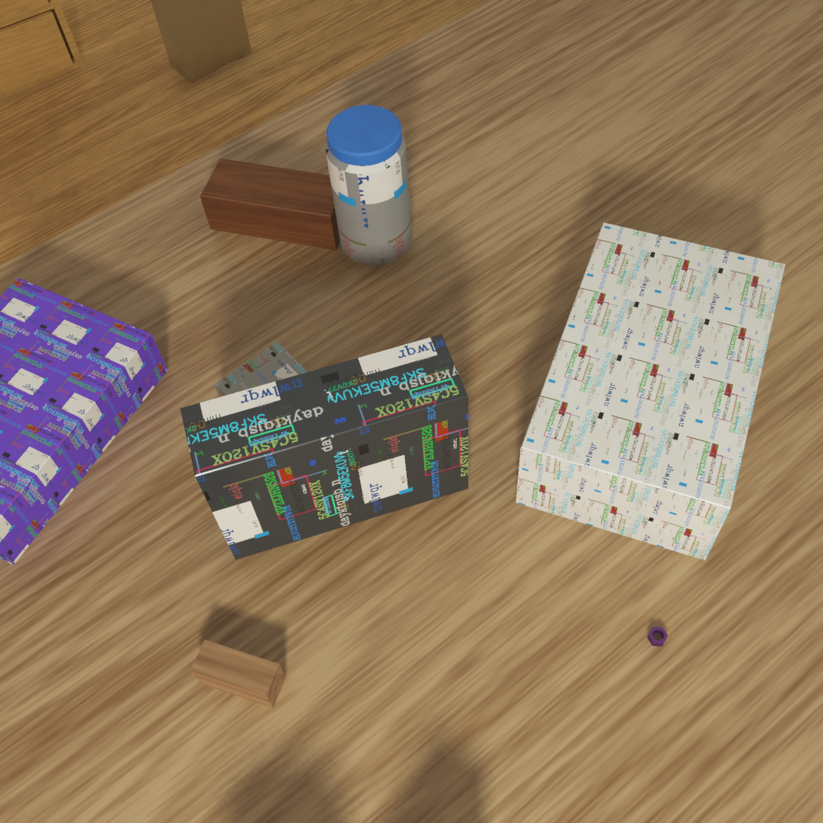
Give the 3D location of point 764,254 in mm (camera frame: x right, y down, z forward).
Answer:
(347, -154, 944)

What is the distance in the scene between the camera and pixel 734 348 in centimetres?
77.3

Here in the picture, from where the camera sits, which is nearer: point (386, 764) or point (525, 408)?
point (386, 764)

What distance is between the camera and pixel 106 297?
3.137 ft

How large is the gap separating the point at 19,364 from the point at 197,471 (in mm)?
269

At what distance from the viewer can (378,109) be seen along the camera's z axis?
87.0cm

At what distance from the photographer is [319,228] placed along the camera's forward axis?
952mm

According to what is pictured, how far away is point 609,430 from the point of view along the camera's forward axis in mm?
737

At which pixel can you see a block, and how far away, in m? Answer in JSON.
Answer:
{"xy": [239, 673], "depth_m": 0.709}

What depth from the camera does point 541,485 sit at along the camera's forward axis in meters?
0.768

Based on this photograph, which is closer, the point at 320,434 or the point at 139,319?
the point at 320,434

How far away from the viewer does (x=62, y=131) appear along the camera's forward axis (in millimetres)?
2168

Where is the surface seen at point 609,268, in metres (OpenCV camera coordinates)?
(0.170, -0.122, 0.825)

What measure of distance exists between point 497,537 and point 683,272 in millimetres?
276

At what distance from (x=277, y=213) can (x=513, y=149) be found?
0.274 metres

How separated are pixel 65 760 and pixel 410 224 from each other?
56.2 cm

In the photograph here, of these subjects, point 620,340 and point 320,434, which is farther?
point 620,340

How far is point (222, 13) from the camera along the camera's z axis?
2.165m
